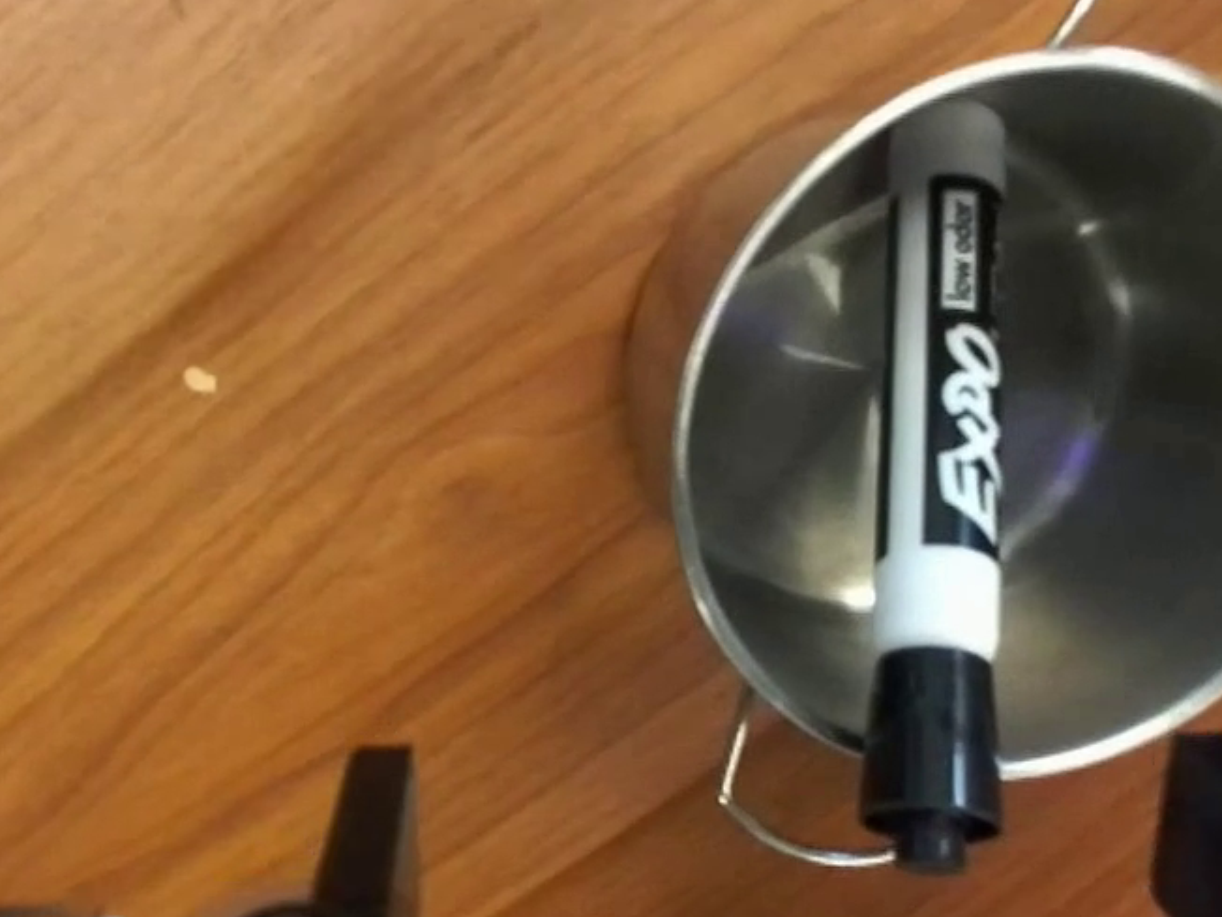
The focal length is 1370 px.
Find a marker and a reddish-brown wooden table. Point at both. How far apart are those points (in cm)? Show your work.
Marker: pixel (938, 422), depth ≈ 18.4 cm
Reddish-brown wooden table: pixel (105, 518), depth ≈ 24.3 cm
Difference across the image ≈ 13.1 cm
Depth difference = 24.3 − 18.4 = 5.9 cm
Distance = √(difference across the image² + depth difference²) = √(13.1² + 5.9²) = 14.4 cm
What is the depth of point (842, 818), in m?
0.271
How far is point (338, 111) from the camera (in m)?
0.224
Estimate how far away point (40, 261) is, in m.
0.229
